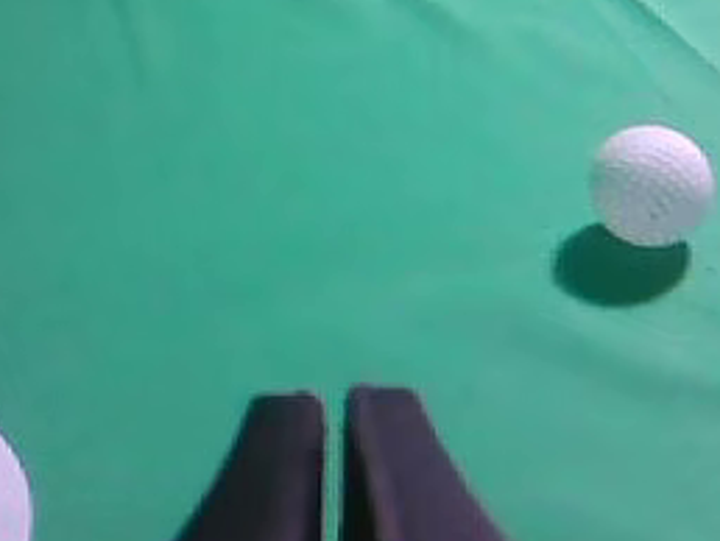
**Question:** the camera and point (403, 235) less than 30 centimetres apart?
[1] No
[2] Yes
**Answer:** [1] No

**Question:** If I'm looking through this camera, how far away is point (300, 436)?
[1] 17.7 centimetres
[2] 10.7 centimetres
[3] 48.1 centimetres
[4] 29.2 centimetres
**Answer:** [2] 10.7 centimetres

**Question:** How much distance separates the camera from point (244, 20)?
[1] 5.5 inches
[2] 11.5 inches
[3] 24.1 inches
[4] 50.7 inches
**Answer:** [3] 24.1 inches

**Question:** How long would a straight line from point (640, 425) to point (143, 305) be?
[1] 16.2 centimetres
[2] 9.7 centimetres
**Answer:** [1] 16.2 centimetres

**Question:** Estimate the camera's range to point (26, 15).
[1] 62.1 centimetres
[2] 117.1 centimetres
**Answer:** [1] 62.1 centimetres

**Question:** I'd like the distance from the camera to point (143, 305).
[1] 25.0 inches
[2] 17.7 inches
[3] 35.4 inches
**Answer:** [2] 17.7 inches

